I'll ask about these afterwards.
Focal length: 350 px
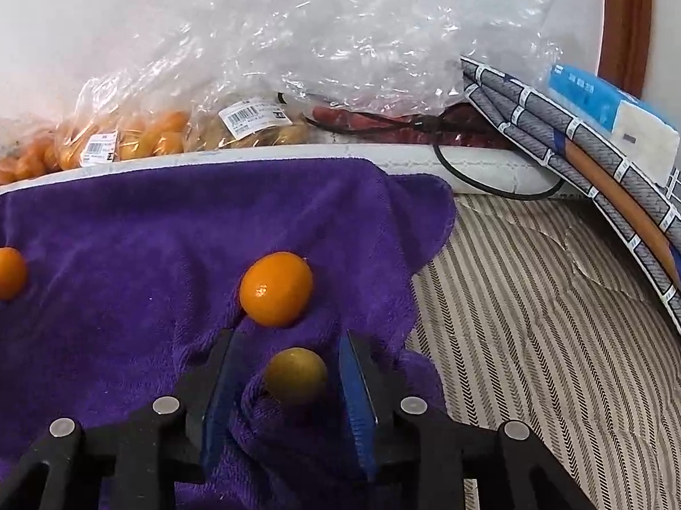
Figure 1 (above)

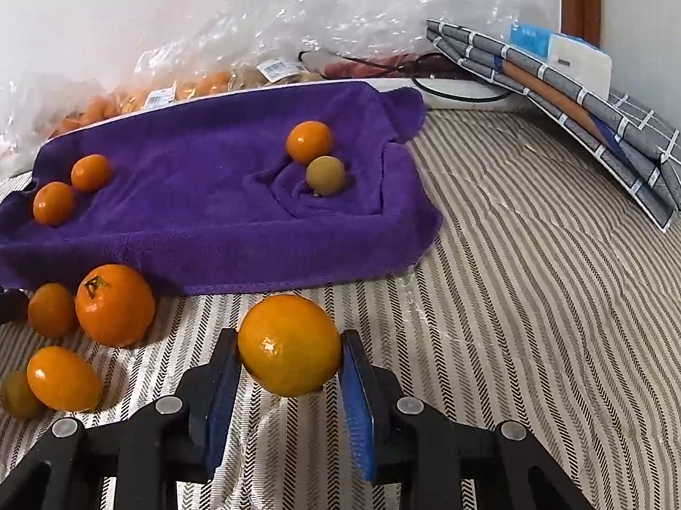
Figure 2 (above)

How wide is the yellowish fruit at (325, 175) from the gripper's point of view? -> 25mm.
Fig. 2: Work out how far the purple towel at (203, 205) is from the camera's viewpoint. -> 237mm.
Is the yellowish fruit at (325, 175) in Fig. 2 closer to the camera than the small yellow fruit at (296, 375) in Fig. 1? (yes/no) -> No.
